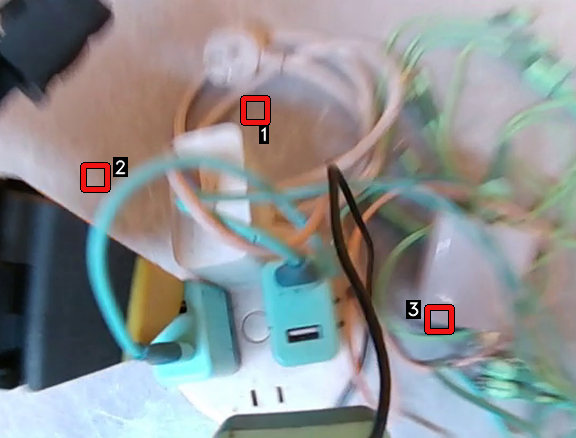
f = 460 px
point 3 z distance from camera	20.0 cm.
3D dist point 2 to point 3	22.6 cm.
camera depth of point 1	27.4 cm.
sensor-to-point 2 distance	28.1 cm.
